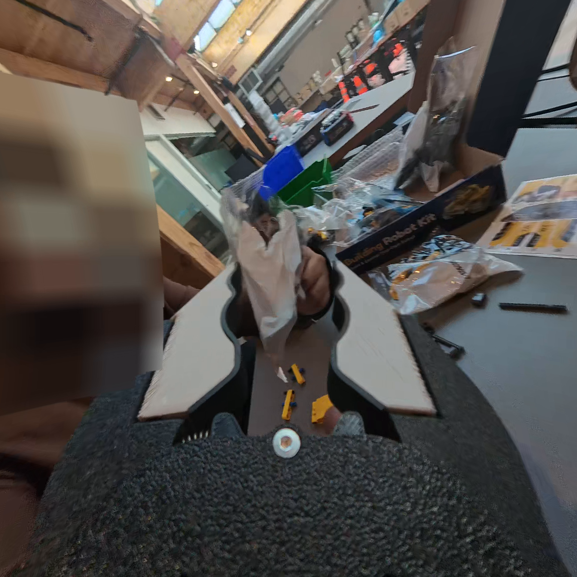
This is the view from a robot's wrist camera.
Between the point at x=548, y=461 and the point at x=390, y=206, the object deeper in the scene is the point at x=390, y=206.
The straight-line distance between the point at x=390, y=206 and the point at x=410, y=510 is 17 in.
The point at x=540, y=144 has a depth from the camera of 14 in.
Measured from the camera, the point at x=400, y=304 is 11 in away.
